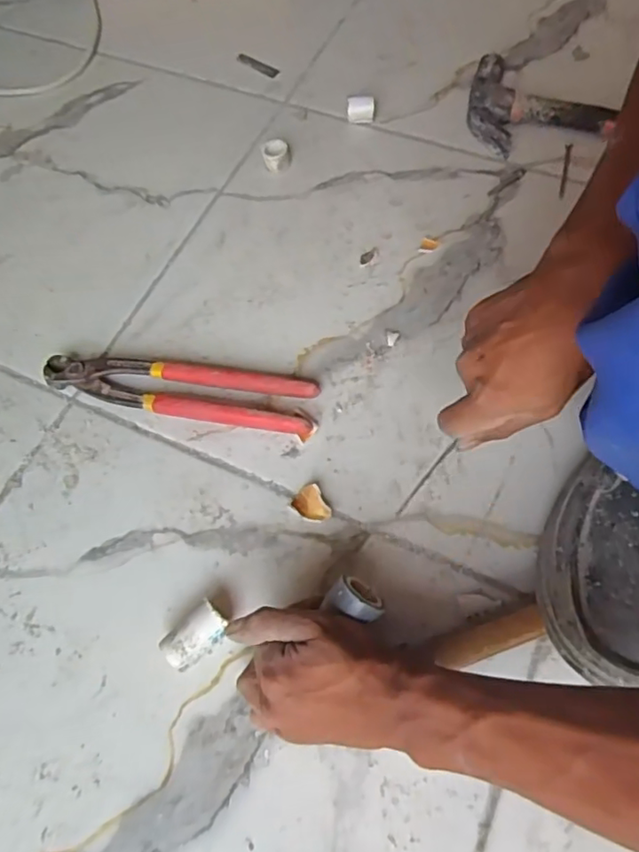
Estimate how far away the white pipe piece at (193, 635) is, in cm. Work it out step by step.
Edge pixels: (167, 662), (220, 614)
Real span ~ 4.8 cm
Apparent span = sqrt((220 - 167)**2 + (662 - 614)**2) = 72 px
Focal length ~ 590 px
Depth = focal length * real span / apparent span = 590 * 4.8 / 72 = 39.3 cm
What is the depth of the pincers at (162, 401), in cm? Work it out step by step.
Edge pixels: (43, 370), (309, 418)
Real span ~ 22.0 cm
Apparent span = sqrt((309 - 43)**2 + (418 - 370)**2) = 270 px
Depth = focal length * real span / apparent span = 590 * 22.0 / 270 = 48.1 cm
